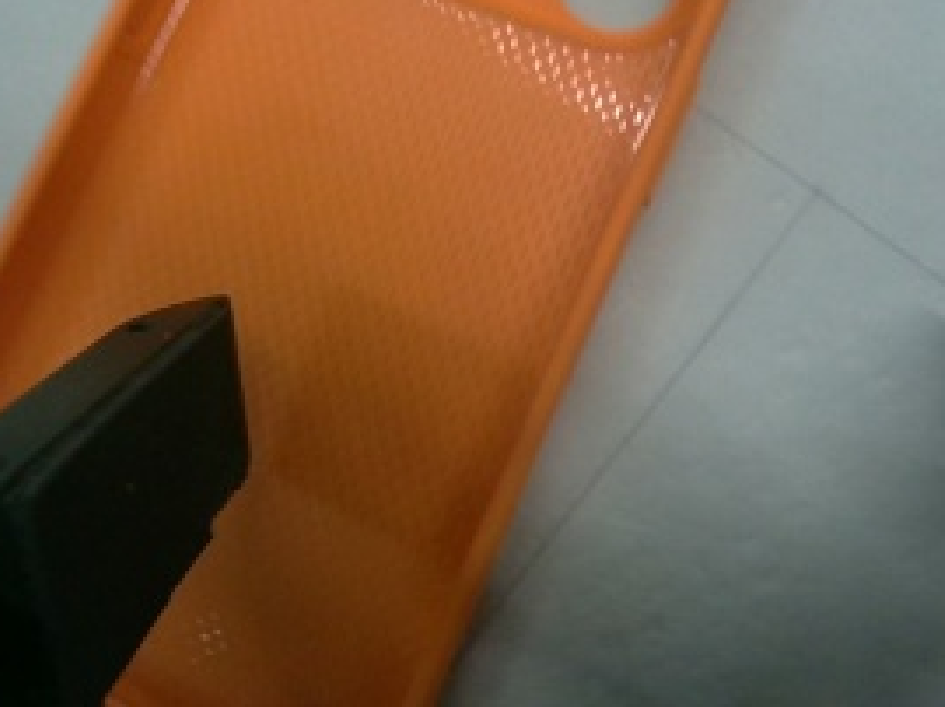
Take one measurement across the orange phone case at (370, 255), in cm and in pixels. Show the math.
Real size ≈ 8.0 cm
Edge pixels: (56, 123), (579, 343)
Size in pixels = sqrt((579 - 56)^2 + (343 - 123)^2) = 567 px
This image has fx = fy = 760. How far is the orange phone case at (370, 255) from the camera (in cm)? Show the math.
Distance from the camera = focal length * real size / size in pixels = 760 * 8.0 / 567 = 10.7 cm
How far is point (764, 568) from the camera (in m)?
0.098
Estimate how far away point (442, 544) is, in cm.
10.1
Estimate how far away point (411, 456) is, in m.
0.103
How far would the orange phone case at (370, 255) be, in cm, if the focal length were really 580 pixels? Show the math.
Distance from the camera = focal length * real size / size in pixels = 580 * 8.0 / 567 = 8.2 cm
